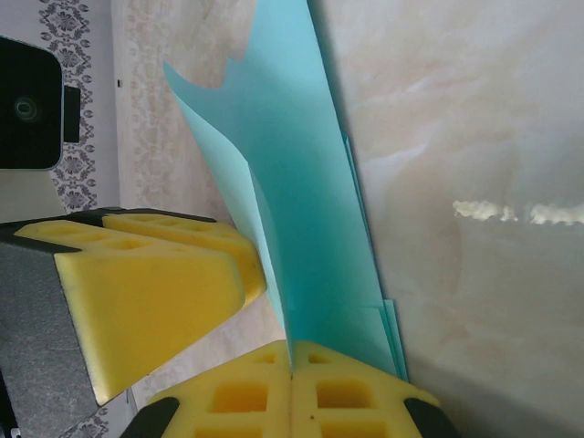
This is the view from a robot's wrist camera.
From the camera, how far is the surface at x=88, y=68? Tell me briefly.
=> The camera is separated from the surface at x=88, y=68 by 0.569 m.
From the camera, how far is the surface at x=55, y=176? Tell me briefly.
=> The camera is separated from the surface at x=55, y=176 by 0.551 m.
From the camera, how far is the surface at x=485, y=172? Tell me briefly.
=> The camera is separated from the surface at x=485, y=172 by 0.061 m.
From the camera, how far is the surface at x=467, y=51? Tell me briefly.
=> The camera is separated from the surface at x=467, y=51 by 0.063 m.
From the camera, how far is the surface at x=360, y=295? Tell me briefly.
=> The camera is separated from the surface at x=360, y=295 by 0.084 m.
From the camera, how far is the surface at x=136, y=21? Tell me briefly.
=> The camera is separated from the surface at x=136, y=21 by 0.360 m.
